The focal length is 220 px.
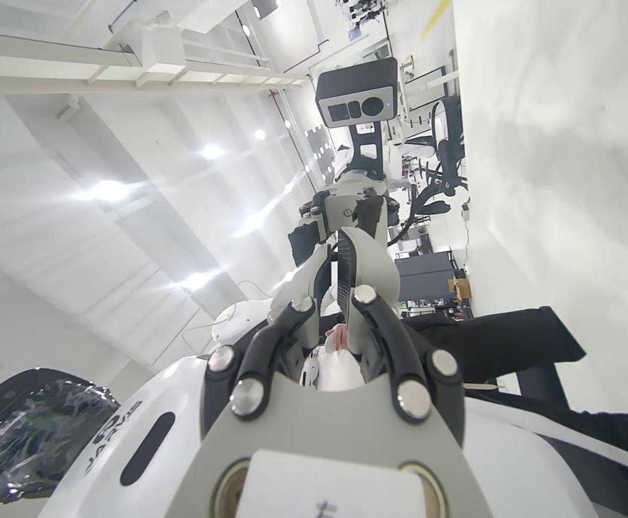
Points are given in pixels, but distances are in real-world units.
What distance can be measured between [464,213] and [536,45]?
145.31 inches

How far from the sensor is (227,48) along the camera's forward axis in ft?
16.492

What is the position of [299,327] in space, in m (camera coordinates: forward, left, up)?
(0.081, 0.013, -0.032)

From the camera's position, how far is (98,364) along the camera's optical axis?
3456 mm

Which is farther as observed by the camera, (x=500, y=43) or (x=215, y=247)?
(x=215, y=247)

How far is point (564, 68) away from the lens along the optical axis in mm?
141

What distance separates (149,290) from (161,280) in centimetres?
24.3

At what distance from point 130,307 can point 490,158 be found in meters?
5.188

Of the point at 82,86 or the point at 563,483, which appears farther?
the point at 82,86

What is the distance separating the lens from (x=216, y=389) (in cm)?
6.2

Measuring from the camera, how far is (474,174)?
36.9 centimetres

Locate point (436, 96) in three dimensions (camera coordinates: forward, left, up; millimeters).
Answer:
(2915, -1385, 1950)

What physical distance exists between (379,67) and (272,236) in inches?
228.23

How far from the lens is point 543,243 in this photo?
207mm

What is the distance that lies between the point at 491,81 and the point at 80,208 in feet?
16.561

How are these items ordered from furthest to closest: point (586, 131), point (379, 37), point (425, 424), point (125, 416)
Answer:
point (379, 37) → point (125, 416) → point (586, 131) → point (425, 424)

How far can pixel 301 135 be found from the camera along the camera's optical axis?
6800 mm

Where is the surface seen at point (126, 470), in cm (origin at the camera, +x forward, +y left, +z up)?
(25.8, 24.7, -27.3)

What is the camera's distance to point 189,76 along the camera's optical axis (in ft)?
13.755

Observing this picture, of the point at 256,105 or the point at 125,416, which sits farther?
the point at 256,105

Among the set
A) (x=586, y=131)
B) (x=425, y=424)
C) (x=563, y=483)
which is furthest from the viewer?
(x=563, y=483)

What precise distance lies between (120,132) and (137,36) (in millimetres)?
1416

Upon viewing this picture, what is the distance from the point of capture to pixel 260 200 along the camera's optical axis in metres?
5.554
